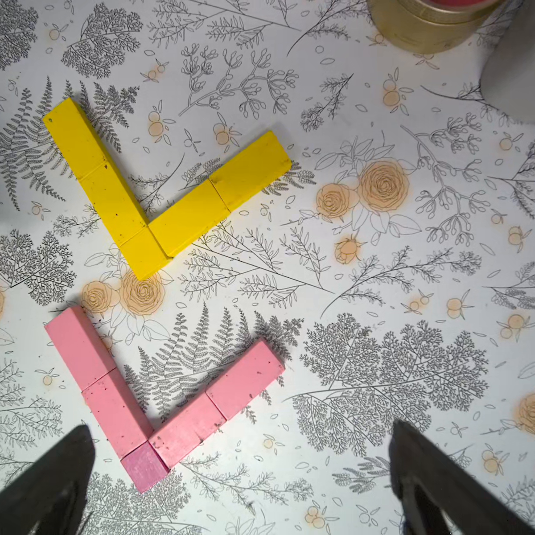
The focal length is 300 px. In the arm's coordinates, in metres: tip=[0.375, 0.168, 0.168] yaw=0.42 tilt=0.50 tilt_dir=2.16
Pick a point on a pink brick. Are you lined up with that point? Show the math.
Pink brick: at (259, 366)
Where the gripper would land: (257, 344)
Gap right in the picture ≈ 0.002 m
Gap up in the picture ≈ -0.016 m
Picture right, in the arm's axes = (cos(yaw), sin(yaw)) = (cos(0.42), sin(0.42)) = (0.913, 0.408)
Picture up, in the arm's axes = (-sin(yaw), cos(yaw)) = (-0.408, 0.913)
Move = gap right × picture right + gap up × picture up = 0.002 × (0.913, 0.408) + (-0.016) × (-0.408, 0.913) = (0.008, -0.014) m
New position = tip + move = (0.375, 0.168) + (0.008, -0.014) = (0.383, 0.154) m
Length of the move = √(0.008² + (-0.014)²) = 0.016 m
Lined up (within 0.02 m)? 0.016 < 0.02, so yes
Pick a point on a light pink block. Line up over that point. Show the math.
Light pink block: at (81, 348)
Where the gripper would land: (257, 344)
Gap right in the picture ≈ -0.147 m
Gap up in the picture ≈ -0.007 m
Picture right, in the arm's axes = (cos(yaw), sin(yaw)) = (cos(0.42), sin(0.42)) = (0.913, 0.408)
Picture up, in the arm's axes = (-sin(yaw), cos(yaw)) = (-0.408, 0.913)
Move = gap right × picture right + gap up × picture up = -0.147 × (0.913, 0.408) + (-0.007) × (-0.408, 0.913) = (-0.131, -0.066) m
New position = tip + move = (0.375, 0.168) + (-0.131, -0.066) = (0.244, 0.102) m
Length of the move = √((-0.131)² + (-0.066)²) = 0.147 m
Lined up before the move (within 0.02 m)? 0.147 ≥ 0.02, so no
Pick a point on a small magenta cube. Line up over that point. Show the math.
Small magenta cube: at (143, 465)
Where the gripper would land: (257, 344)
Gap right in the picture ≈ -0.093 m
Gap up in the picture ≈ -0.094 m
Picture right, in the arm's axes = (cos(yaw), sin(yaw)) = (cos(0.42), sin(0.42)) = (0.913, 0.408)
Picture up, in the arm's axes = (-sin(yaw), cos(yaw)) = (-0.408, 0.913)
Move = gap right × picture right + gap up × picture up = -0.093 × (0.913, 0.408) + (-0.094) × (-0.408, 0.913) = (-0.047, -0.124) m
New position = tip + move = (0.375, 0.168) + (-0.047, -0.124) = (0.328, 0.044) m
Length of the move = √((-0.047)² + (-0.124)²) = 0.133 m
Lined up before the move (within 0.02 m)? 0.133 ≥ 0.02, so no
